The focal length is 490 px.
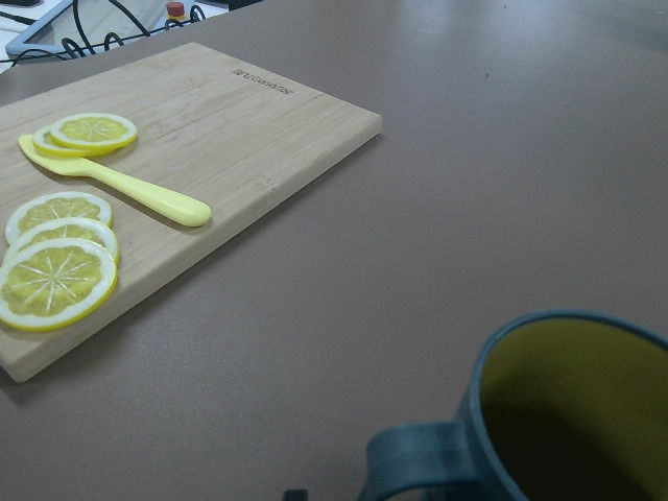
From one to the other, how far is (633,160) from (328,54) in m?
0.33

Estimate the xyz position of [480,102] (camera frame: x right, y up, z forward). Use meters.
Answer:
(0.148, 0.153, 0.492)

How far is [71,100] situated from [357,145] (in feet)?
0.79

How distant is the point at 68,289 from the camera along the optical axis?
243 mm

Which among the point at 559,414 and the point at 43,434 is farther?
the point at 43,434

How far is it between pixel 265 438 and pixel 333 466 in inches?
1.29

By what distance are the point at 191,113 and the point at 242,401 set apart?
0.26 metres

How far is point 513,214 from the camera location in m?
0.36

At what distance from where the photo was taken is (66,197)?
30.2 cm

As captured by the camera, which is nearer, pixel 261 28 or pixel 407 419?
pixel 407 419

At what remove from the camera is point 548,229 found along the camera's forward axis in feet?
1.14

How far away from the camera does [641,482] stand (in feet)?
0.52

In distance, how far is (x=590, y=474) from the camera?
0.566 feet

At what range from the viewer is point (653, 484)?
154 millimetres

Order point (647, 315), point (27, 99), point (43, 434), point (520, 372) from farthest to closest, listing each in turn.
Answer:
point (27, 99) > point (647, 315) > point (43, 434) > point (520, 372)

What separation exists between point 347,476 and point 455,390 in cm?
7.1

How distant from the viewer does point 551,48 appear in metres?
0.63

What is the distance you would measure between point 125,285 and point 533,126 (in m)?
0.39

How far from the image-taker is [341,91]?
1.604 ft

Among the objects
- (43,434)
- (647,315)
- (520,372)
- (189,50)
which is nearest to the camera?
(520,372)

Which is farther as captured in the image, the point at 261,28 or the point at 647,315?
the point at 261,28

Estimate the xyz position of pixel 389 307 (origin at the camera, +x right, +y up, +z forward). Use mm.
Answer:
(32, -31, 282)

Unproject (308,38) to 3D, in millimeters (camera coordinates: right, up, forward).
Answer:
(-32, 261, 589)
